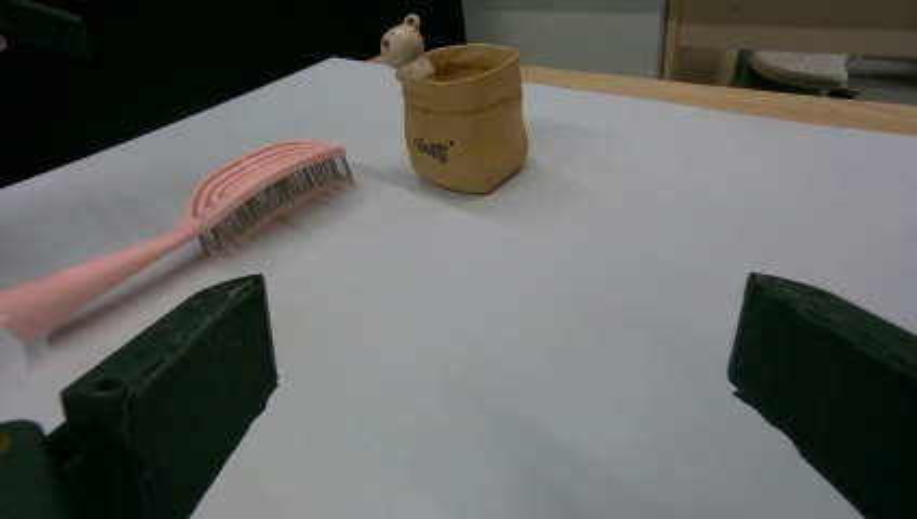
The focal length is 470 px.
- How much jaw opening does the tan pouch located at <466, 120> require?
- 7.5 centimetres.
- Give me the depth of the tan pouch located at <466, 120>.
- 27.9 centimetres.
